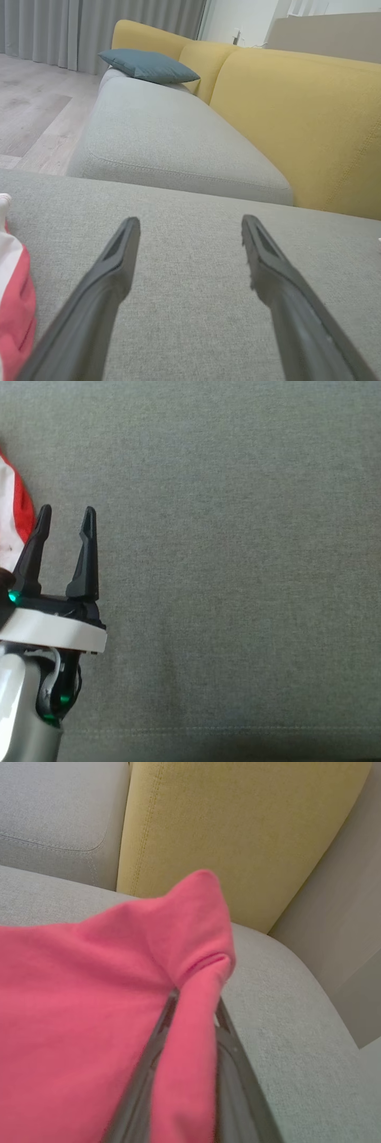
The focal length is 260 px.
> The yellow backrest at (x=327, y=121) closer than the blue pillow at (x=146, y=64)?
yes
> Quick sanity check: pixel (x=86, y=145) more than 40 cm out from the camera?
yes
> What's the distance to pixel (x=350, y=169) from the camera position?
Around 61.8 cm.
